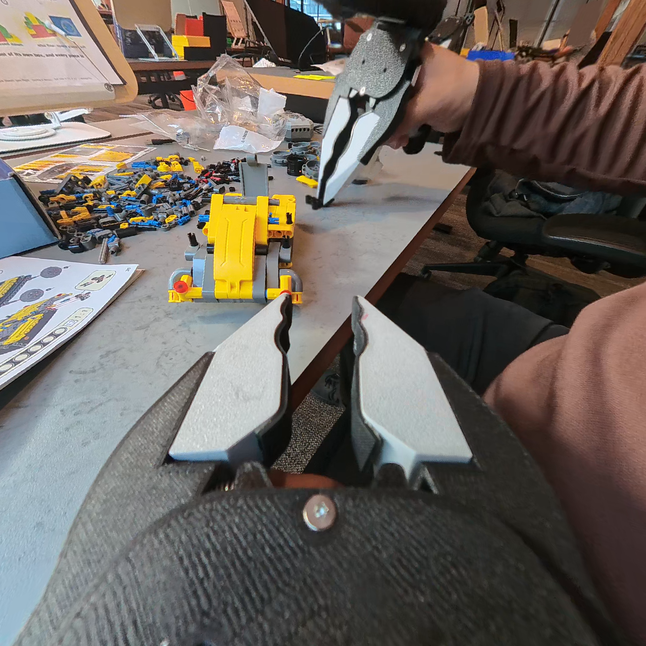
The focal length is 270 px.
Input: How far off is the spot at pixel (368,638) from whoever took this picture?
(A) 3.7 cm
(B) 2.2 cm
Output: A
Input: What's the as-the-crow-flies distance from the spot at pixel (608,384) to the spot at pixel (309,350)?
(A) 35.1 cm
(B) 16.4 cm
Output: B
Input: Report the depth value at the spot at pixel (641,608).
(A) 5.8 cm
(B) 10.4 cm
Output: B
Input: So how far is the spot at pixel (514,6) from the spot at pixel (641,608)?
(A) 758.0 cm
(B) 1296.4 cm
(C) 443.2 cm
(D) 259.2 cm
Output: A
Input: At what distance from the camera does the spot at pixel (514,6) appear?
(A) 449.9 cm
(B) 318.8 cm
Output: A
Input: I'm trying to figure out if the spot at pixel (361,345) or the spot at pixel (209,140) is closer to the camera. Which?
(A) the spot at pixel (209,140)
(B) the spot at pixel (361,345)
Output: B
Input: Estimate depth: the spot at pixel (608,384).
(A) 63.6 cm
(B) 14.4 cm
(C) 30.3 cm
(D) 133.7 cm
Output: B
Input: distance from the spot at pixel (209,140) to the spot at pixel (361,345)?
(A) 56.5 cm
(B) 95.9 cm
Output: A
